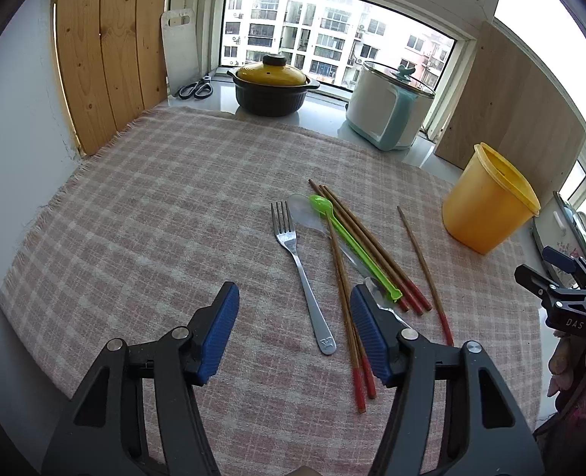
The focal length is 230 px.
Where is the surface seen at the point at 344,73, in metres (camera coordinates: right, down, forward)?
(0.143, -0.452, 0.522)

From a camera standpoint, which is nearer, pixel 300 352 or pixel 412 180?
pixel 300 352

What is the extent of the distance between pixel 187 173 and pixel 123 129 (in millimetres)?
240

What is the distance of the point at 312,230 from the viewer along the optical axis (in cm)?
28.5

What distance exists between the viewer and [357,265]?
26.3cm

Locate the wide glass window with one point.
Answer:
(330, 45)

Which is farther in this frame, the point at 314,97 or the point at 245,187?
the point at 314,97

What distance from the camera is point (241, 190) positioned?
0.30 meters

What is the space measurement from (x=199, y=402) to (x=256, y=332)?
8.9 cm

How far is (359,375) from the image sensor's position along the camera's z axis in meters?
0.19

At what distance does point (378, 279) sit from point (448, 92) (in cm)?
54.8

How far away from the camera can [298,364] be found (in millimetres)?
195

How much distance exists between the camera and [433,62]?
16.05 inches

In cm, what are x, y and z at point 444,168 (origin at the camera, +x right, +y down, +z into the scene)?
(36.8, -16.5, 46.4)

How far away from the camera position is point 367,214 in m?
0.32

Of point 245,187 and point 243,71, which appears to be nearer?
point 245,187

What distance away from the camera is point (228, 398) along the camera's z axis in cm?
16.5

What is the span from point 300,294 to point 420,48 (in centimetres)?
66.0
